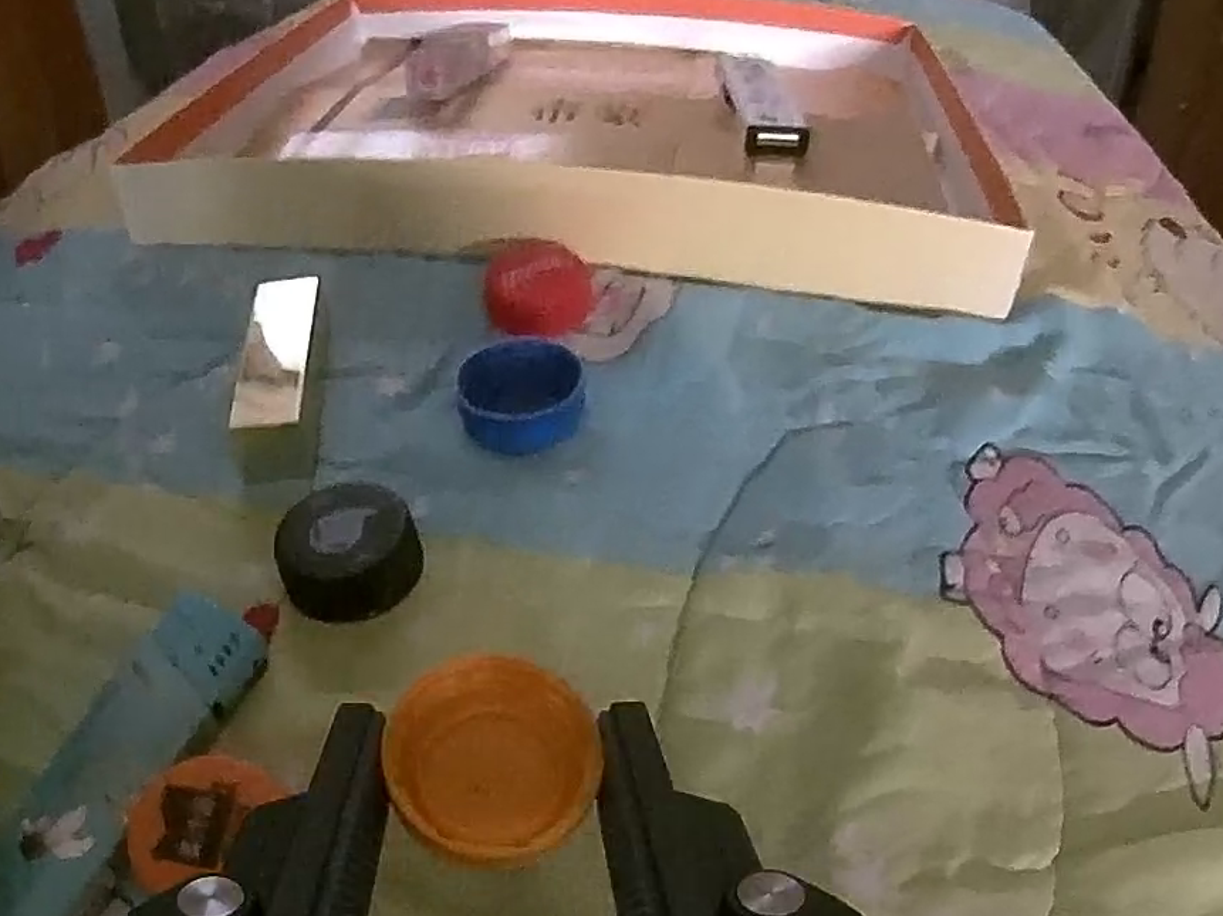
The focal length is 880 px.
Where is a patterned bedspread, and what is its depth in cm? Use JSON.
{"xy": [942, 526], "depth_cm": 18.0}
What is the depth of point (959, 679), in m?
0.153
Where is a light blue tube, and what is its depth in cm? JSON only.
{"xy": [118, 739], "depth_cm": 14.8}
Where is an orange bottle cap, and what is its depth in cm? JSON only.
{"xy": [490, 774], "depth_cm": 11.4}
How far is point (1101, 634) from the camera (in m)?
0.156
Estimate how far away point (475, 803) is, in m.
0.113
